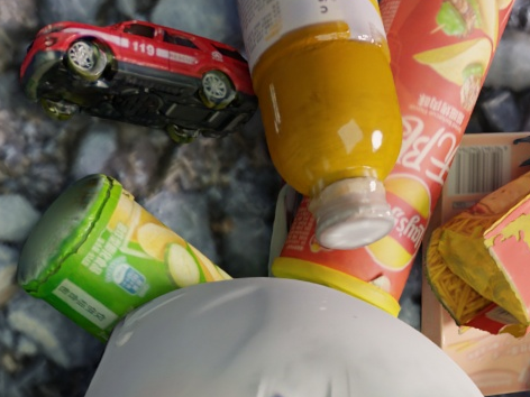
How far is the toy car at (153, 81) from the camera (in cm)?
51.6
